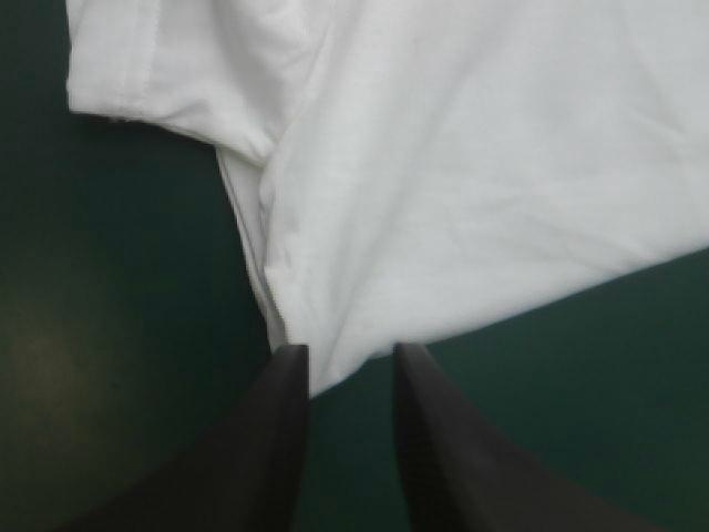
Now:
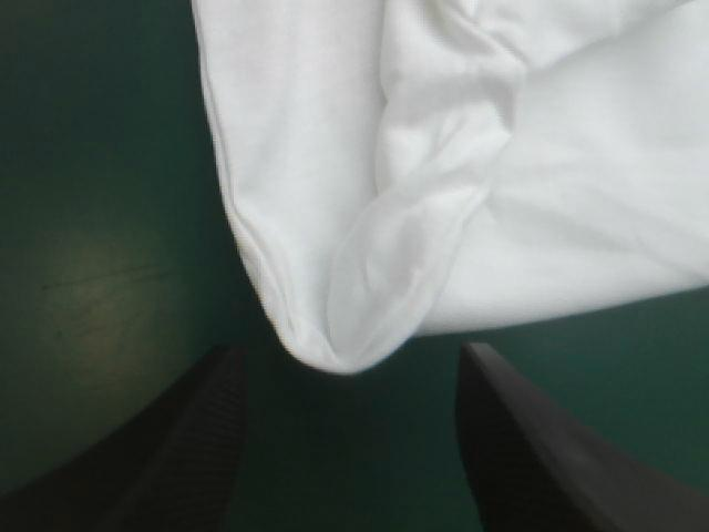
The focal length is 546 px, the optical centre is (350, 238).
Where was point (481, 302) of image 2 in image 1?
[455, 316]
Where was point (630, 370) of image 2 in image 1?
[572, 354]
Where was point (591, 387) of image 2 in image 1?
[545, 371]
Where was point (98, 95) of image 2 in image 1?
[127, 188]
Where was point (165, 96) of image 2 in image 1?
[184, 182]
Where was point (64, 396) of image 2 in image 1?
[125, 441]
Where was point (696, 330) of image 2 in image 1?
[616, 316]
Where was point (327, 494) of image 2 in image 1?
[352, 490]
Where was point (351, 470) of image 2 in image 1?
[369, 466]
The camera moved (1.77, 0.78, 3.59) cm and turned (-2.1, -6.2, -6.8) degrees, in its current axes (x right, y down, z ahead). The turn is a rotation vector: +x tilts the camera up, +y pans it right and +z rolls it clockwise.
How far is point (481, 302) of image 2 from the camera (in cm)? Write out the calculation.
Match in image 1: (455, 316)
Lens distortion: small
Corrected for the turn = (455, 316) rotated by (2.1, 6.2, 6.8) degrees = (508, 313)
Parallax in x = 508 − 481 = 27 px
Pixels from centre = 508 − 350 = 158 px
Depth = (focal length × move right − pixels from centre × move ahead) ÷ parallax = (546 × 1.77 − 158 × 3.59) ÷ 27 = (966.42 − 567.22) ÷ 27 = 399.2 ÷ 27 = 14.8 cm
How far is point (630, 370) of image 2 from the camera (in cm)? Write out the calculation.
Match in image 1: (572, 354)
Lens distortion: small
Corrected for the turn = (572, 354) rotated by (2.1, 6.2, 6.8) degrees = (627, 369)
Parallax in x = 627 − 630 = -3 px, too small to triangulate
Estimated depth ≈ 15.1 cm
